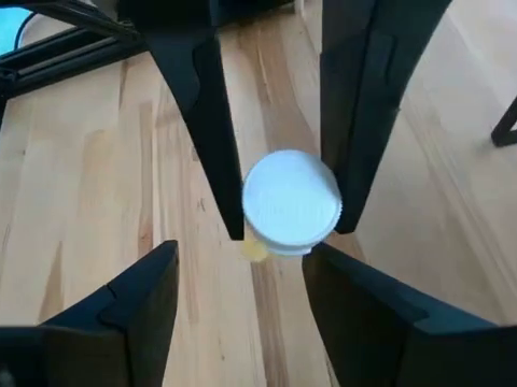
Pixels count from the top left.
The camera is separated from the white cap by 9.7 cm.
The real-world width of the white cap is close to 2.9 cm.
